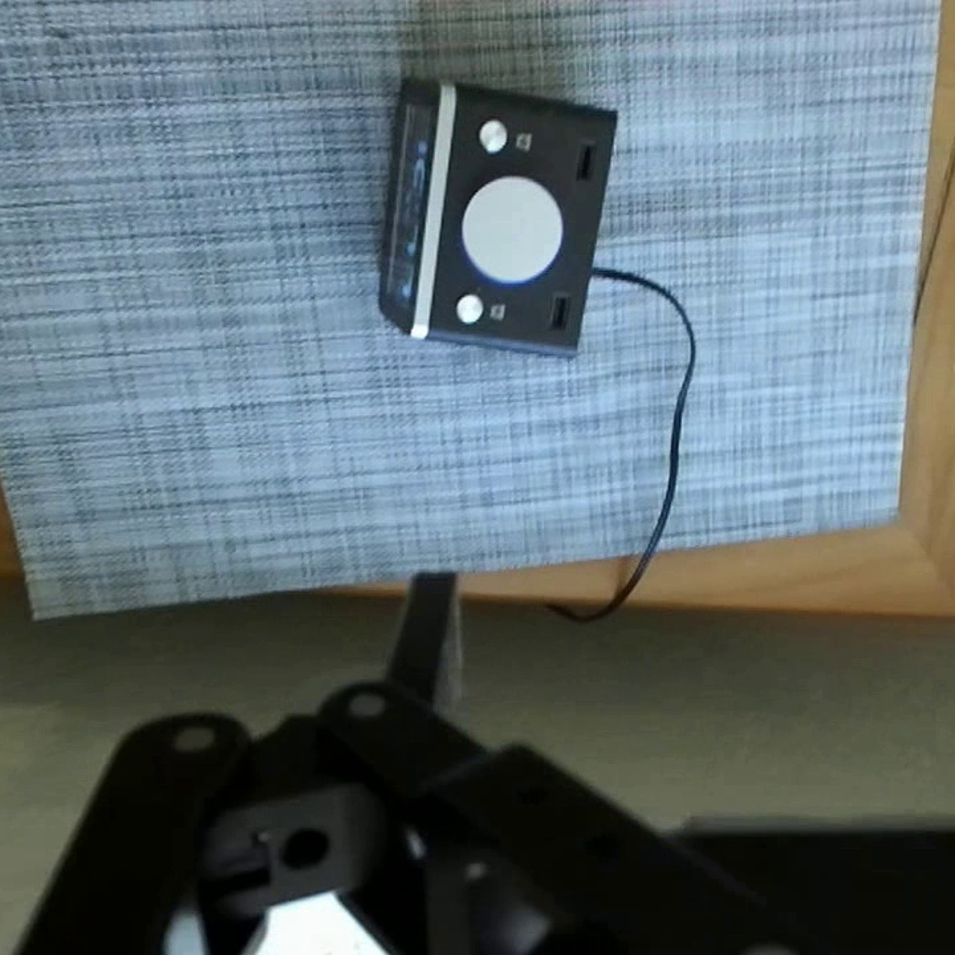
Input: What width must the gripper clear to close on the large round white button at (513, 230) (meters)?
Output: 0.041 m.
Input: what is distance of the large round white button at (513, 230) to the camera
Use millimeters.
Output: 382 mm.
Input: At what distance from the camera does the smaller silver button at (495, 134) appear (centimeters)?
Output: 37.1 cm.
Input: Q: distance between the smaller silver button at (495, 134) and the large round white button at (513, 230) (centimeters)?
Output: 3.6 cm.
